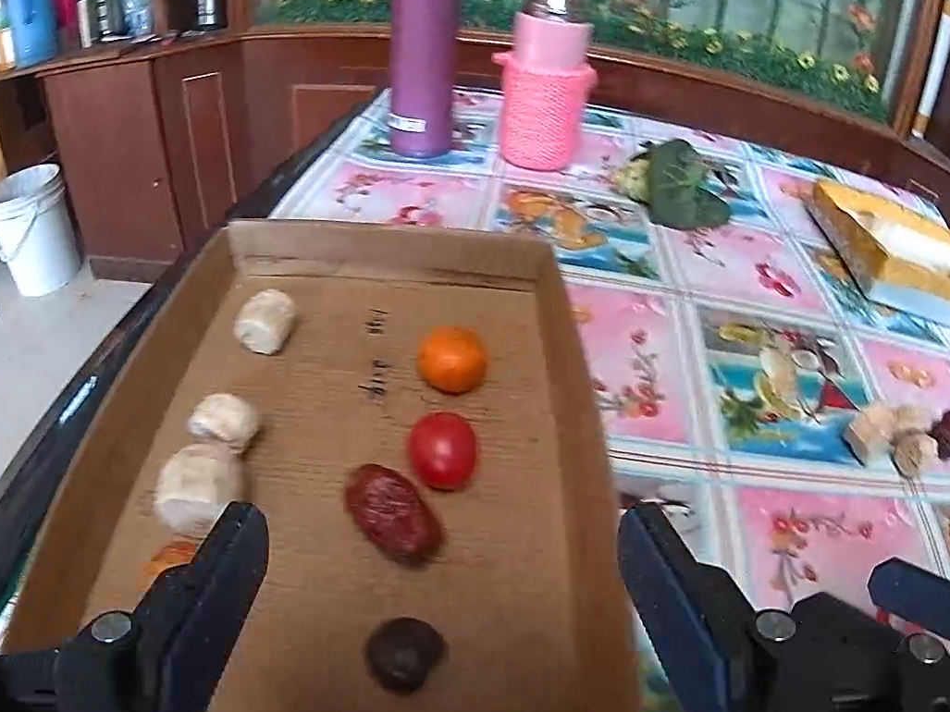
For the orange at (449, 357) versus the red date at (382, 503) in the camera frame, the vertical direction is up.
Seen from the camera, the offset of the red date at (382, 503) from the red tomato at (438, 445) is 0.8 inches left, 0.7 inches down and 0.9 inches back.
